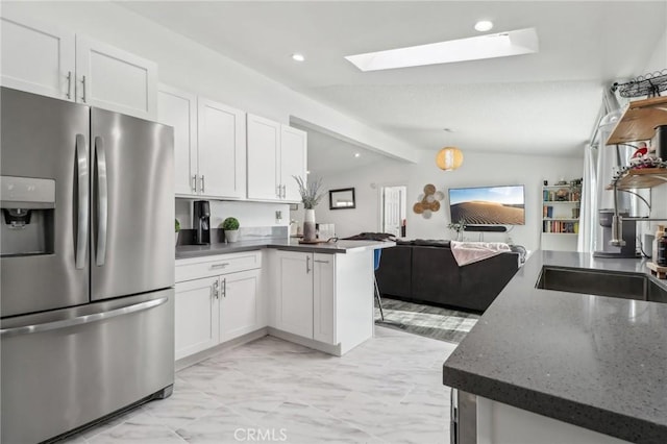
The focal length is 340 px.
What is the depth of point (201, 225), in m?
3.031
